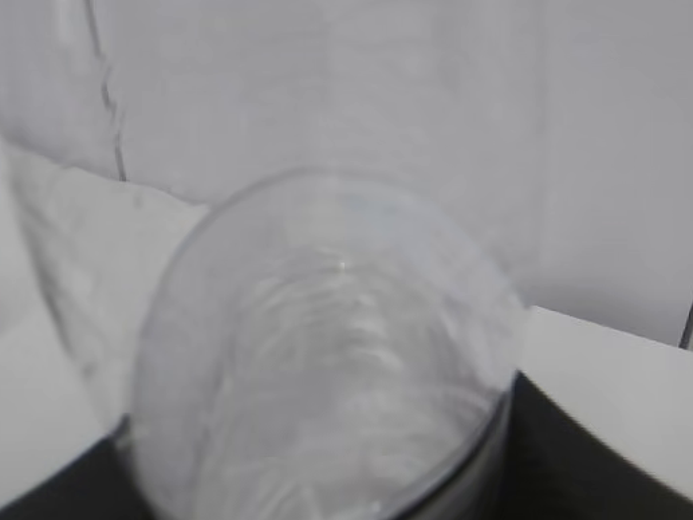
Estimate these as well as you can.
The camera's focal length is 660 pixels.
> How far away does point (560, 274) sit from the point where this was shot? Report lengths in centimeters. Number only.
36.8
> Does point (634, 216) lie beyond 56 cm of the camera? Reply YES or NO.
NO
> Find the real distance, not the image one, between point (560, 274) and point (684, 44). Report lengths in centimeters. Number only.
13.5
> Not the pixel distance, the real one: how far is point (559, 312) from point (634, 216)? Report lengths in centimeters. Number only.
7.7
